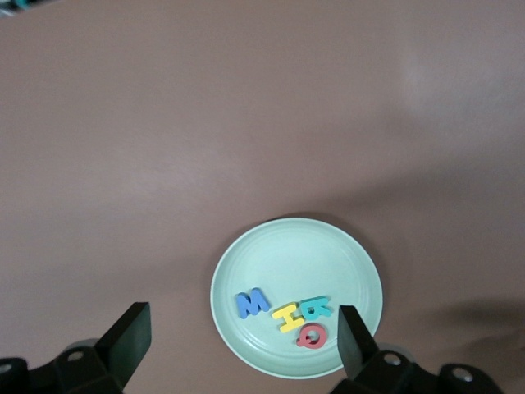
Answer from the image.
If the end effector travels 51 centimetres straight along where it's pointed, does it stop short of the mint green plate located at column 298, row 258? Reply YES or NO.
NO
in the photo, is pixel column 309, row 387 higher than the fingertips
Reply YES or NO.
NO
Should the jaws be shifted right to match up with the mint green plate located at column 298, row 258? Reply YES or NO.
YES
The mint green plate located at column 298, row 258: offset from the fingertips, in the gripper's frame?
4.9 centimetres right, 2.6 centimetres down, 21.2 centimetres forward
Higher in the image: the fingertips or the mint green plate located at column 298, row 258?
the mint green plate located at column 298, row 258
